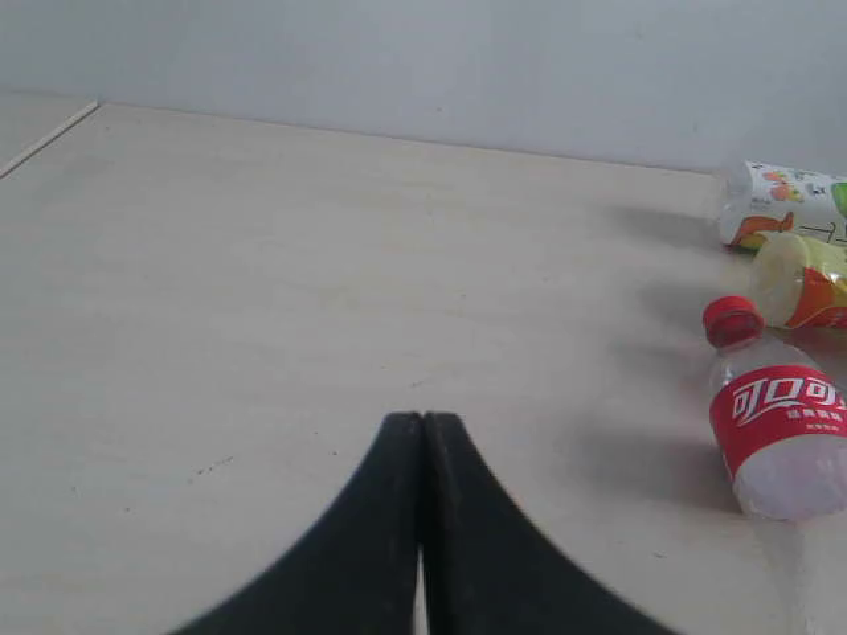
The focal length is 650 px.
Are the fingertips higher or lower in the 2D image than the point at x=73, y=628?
In the 2D image, the fingertips appear higher than the point at x=73, y=628.
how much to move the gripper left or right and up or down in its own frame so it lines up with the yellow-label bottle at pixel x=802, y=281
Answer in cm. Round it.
You'd move 24 centimetres right and 7 centimetres down.
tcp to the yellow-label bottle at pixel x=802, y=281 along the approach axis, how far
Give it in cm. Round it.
29 centimetres more.
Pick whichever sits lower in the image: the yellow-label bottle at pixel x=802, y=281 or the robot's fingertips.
In the image, the robot's fingertips appear lower than the yellow-label bottle at pixel x=802, y=281.
